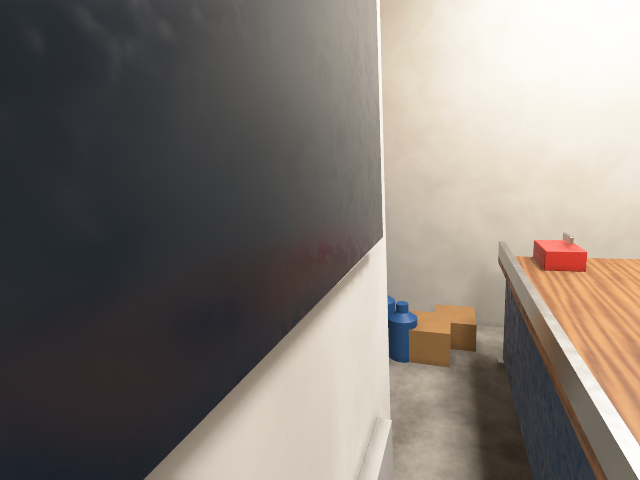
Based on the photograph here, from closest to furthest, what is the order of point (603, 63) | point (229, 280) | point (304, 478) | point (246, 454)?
1. point (229, 280)
2. point (246, 454)
3. point (304, 478)
4. point (603, 63)

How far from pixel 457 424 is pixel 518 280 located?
97.6 cm

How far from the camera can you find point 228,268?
25.8 centimetres

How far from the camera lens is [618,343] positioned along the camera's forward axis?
4.297 feet

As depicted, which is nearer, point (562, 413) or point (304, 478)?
point (304, 478)

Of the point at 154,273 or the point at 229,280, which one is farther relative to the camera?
the point at 229,280

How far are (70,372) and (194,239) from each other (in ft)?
0.32

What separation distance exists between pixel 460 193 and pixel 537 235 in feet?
2.44

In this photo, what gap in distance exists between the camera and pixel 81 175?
156mm

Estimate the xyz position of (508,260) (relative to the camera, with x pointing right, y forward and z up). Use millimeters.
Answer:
(1149, 2152, -125)

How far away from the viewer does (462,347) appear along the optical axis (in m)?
2.97

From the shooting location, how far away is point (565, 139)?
2891 mm

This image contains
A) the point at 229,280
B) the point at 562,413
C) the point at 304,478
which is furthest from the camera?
the point at 562,413

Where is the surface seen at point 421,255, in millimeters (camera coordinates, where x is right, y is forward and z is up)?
(1002, 3482, -153)

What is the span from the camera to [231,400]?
1.033ft

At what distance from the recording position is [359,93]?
1.997ft

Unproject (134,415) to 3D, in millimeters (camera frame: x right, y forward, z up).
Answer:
(-96, 183, -91)

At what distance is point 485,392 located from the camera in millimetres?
2409

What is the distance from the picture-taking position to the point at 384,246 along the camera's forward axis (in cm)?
100.9

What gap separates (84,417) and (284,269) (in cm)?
20.6

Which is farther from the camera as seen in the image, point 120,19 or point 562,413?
point 562,413

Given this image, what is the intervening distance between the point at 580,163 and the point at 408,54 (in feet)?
5.64

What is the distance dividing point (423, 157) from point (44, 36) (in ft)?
11.18
